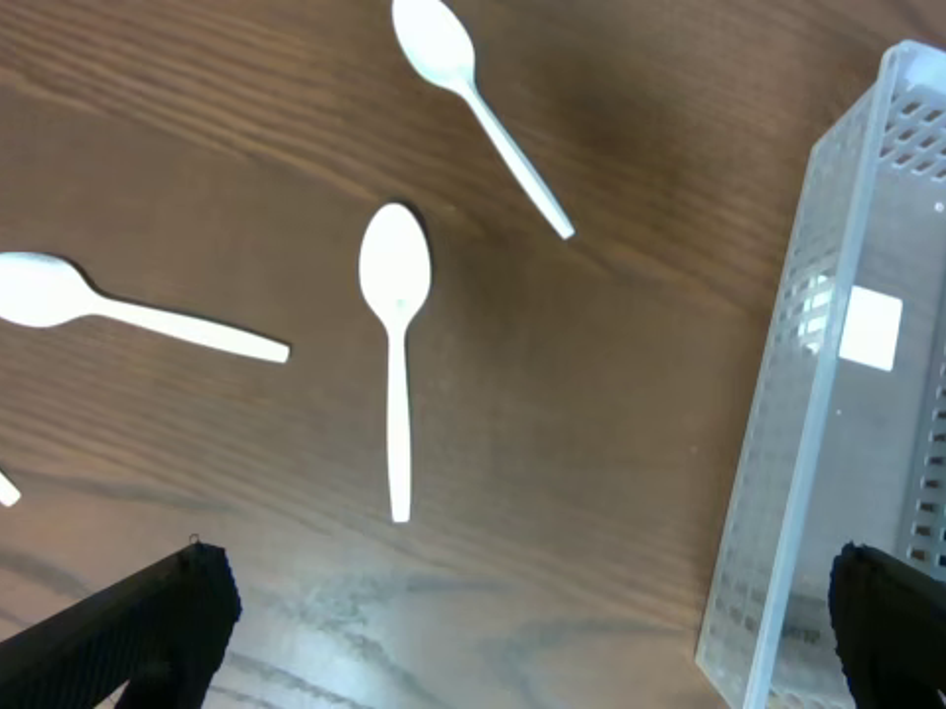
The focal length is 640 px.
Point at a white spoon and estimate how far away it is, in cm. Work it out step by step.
Pixel: (395, 264)
Endpoints: (395, 203), (395, 520)
Apparent size = 520 - 203 = 317 px
Real size ~ 17.2 cm
Depth = focal length * real size / apparent size = 640 * 17.2 / 317 = 34.7 cm
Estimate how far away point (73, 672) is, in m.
0.06
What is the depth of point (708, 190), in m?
0.39
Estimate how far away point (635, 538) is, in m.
0.35
